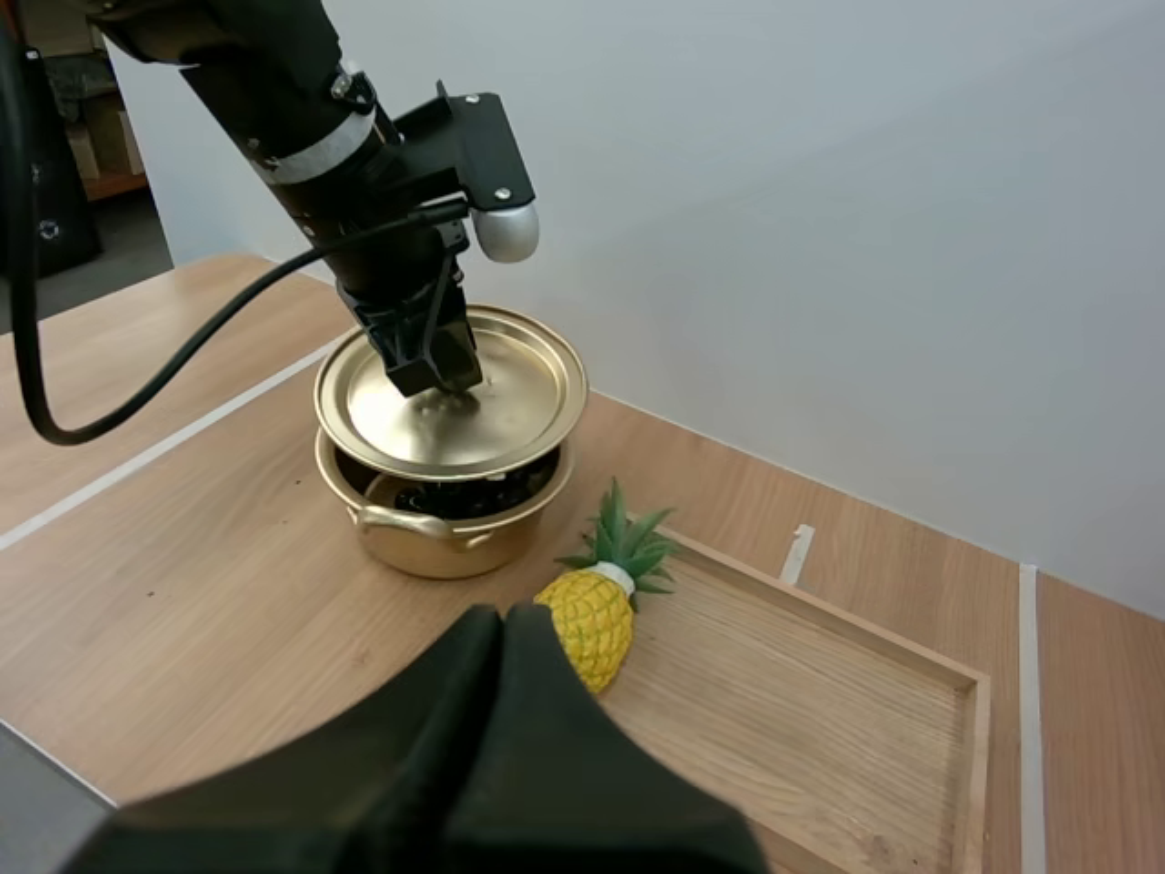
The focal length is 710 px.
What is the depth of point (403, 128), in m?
0.342
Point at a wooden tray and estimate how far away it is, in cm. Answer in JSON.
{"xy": [810, 718], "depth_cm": 40.9}
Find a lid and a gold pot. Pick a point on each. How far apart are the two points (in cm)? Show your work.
Lid: pixel (434, 436), depth ≈ 42.0 cm
Gold pot: pixel (423, 545), depth ≈ 41.6 cm
Offset across the image ≈ 6.5 cm
Depth offset = 42.0 − 41.6 = 0.4 cm
Distance = √(offset across the image² + depth offset²) = √(6.5² + 0.4²) = 6.5 cm
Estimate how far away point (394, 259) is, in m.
0.343
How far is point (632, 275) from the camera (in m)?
0.570
